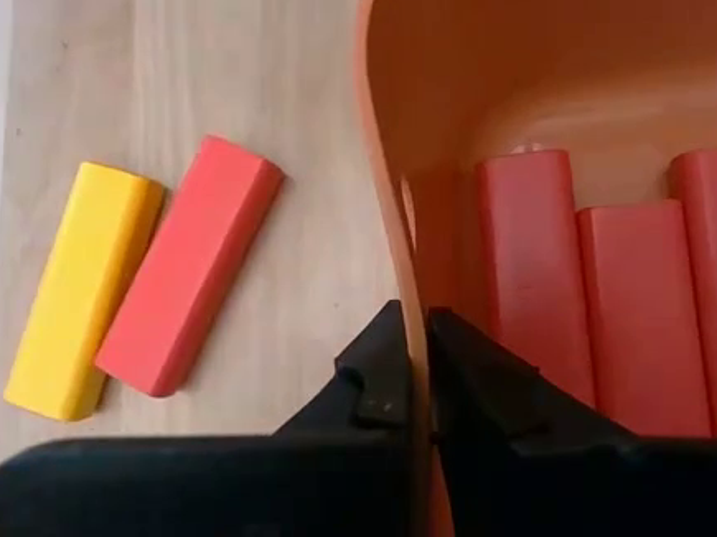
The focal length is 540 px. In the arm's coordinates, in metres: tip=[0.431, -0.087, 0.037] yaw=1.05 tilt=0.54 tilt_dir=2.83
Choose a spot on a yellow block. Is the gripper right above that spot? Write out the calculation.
Yellow block: at (84, 310)
Going straight down, the gripper lands at: (432, 339)
Gap right in the image ~ -0.098 m
Gap up in the image ~ 0.007 m
Image right, in the arm's axes = (cos(yaw), sin(yaw)) = (cos(1.05), sin(1.05)) = (0.498, 0.867)
Image up, in the arm's axes = (-sin(yaw), cos(yaw)) = (-0.867, 0.498)
Move = gap right * image right + gap up * image up = -0.098 * (0.498, 0.867) + 0.007 * (-0.867, 0.498) = (-0.055, -0.081) m
Goal = tip + move = (0.431, -0.087) + (-0.055, -0.081) = (0.376, -0.168) m
Distance to move = sqrt((-0.055)**2 + (-0.081)**2) = 0.098 m
Lined up (within 0.02 m)? 0.098 >= 0.02, so no
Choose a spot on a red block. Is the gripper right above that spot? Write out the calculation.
Red block: at (190, 287)
Going straight down, the gripper lands at: (432, 339)
Gap right in the image ~ -0.066 m
Gap up in the image ~ 0.014 m
Image right, in the arm's axes = (cos(yaw), sin(yaw)) = (cos(1.05), sin(1.05)) = (0.498, 0.867)
Image up, in the arm's axes = (-sin(yaw), cos(yaw)) = (-0.867, 0.498)
Move = gap right * image right + gap up * image up = -0.066 * (0.498, 0.867) + 0.014 * (-0.867, 0.498) = (-0.045, -0.050) m
Goal = tip + move = (0.431, -0.087) + (-0.045, -0.050) = (0.386, -0.137) m
Distance to move = sqrt((-0.045)**2 + (-0.050)**2) = 0.067 m
Lined up (within 0.02 m)? 0.067 >= 0.02, so no
